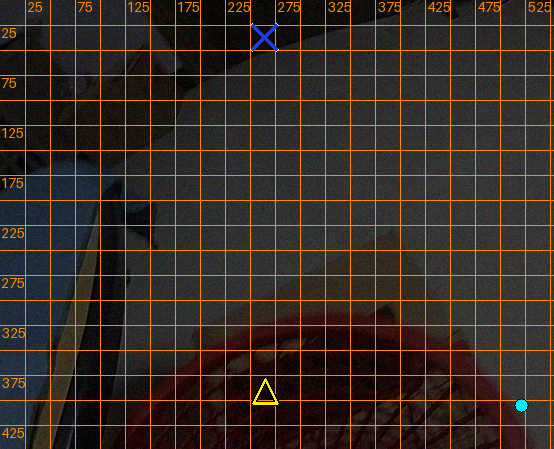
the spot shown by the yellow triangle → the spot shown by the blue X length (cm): 237.3
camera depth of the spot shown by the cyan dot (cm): 66.5
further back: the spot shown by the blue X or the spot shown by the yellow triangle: spot shown by the blue X
